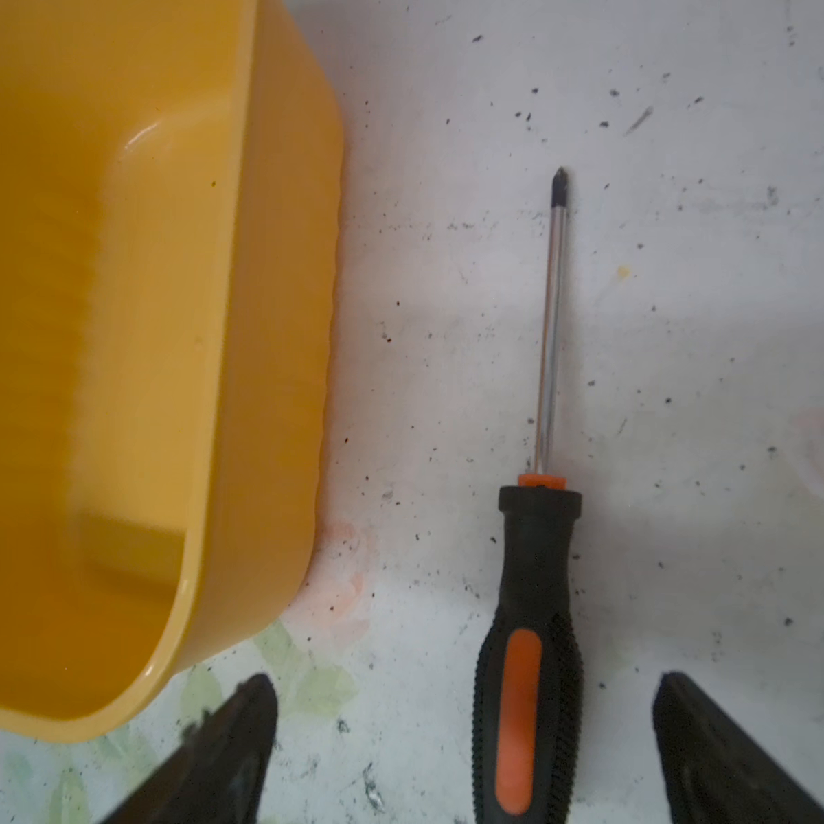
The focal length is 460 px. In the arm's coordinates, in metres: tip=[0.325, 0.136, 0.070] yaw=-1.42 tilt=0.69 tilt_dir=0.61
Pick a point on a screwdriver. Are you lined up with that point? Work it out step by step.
Screwdriver: pixel (531, 671)
Spot straight below the gripper: (505, 639)
Error right in the image: about 0.007 m
Error up in the image: about -0.007 m
Image right, in the arm's axes = (cos(yaw), sin(yaw)) = (cos(-1.42), sin(-1.42)) = (0.150, -0.989)
Image up, in the arm's axes = (-sin(yaw), cos(yaw)) = (0.989, 0.150)
Move = error right * image right + error up * image up = 0.007 * (0.150, -0.989) + (-0.007) * (0.989, 0.150) = (-0.006, -0.008) m
Goal = tip + move = (0.325, 0.136) + (-0.006, -0.008) = (0.319, 0.128) m
Length of the move = sqrt((-0.006)^2 + (-0.008)^2) = 0.010 m
Lined up (within 0.02 m)? 0.010 < 0.02, so yes
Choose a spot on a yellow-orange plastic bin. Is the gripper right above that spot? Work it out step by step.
Yellow-orange plastic bin: pixel (83, 519)
Spot straight below the gripper: (505, 639)
Error right in the image: about -0.200 m
Error up in the image: about 0.026 m
Image right, in the arm's axes = (cos(yaw), sin(yaw)) = (cos(-1.42), sin(-1.42)) = (0.150, -0.989)
Image up, in the arm's axes = (-sin(yaw), cos(yaw)) = (0.989, 0.150)
Move = error right * image right + error up * image up = -0.200 * (0.150, -0.989) + 0.026 * (0.989, 0.150) = (-0.004, 0.202) m
Goal = tip + move = (0.325, 0.136) + (-0.004, 0.202) = (0.321, 0.338) m
Length of the move = sqrt((-0.004)^2 + 0.202^2) = 0.202 m
Lined up (within 0.02 m)? 0.202 >= 0.02, so no
